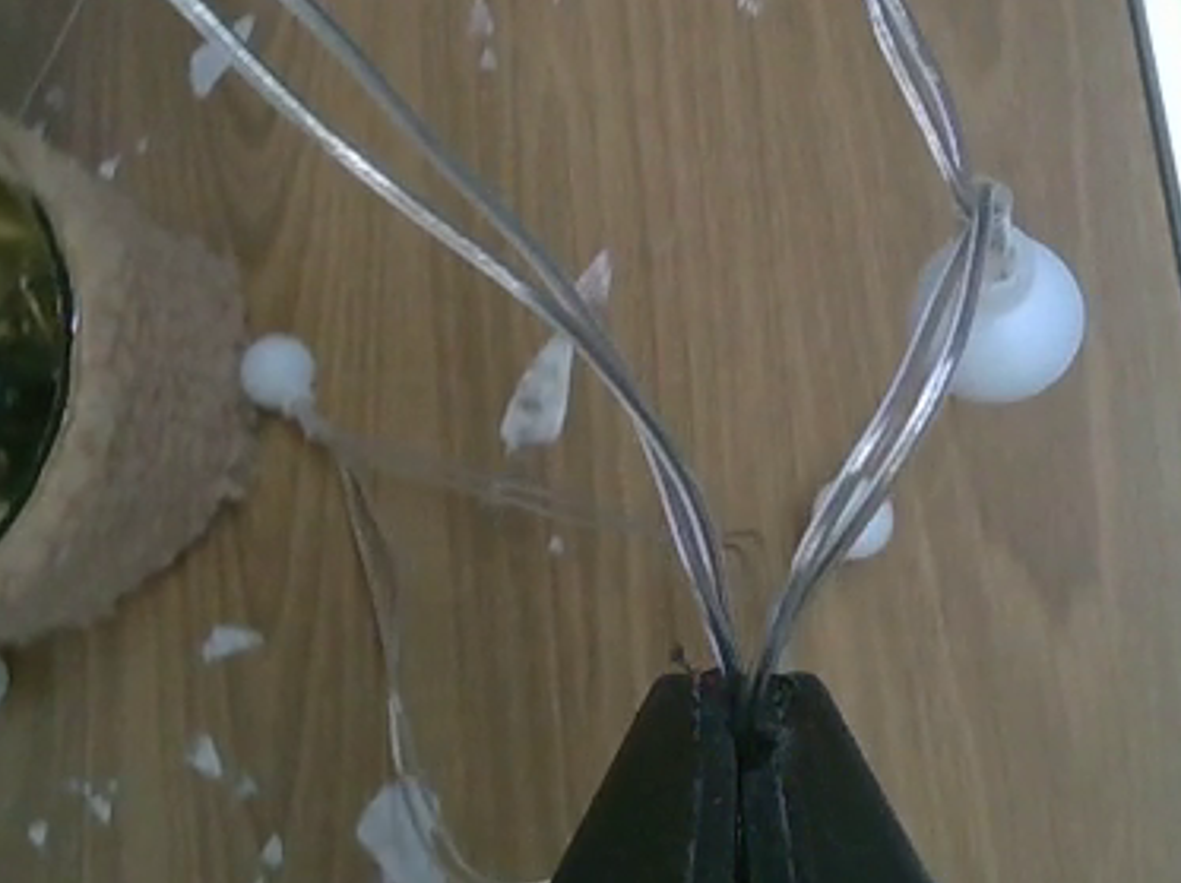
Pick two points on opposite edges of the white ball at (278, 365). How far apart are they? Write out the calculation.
Physical span: about 1.7 cm
Endpoints: (278, 333), (278, 413)
Span in the image = 413 - 333 = 80 px
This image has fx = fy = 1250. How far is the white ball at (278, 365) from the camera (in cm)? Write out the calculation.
Distance from the camera = focal length * physical span / span in the image = 1250 * 1.7 / 80 = 26.6 cm
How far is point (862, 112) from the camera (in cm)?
26.7
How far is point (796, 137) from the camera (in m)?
0.268
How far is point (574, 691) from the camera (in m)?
0.254
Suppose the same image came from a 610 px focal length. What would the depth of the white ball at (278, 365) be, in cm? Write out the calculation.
Distance from the camera = focal length * physical span / span in the image = 610 * 1.7 / 80 = 13.0 cm
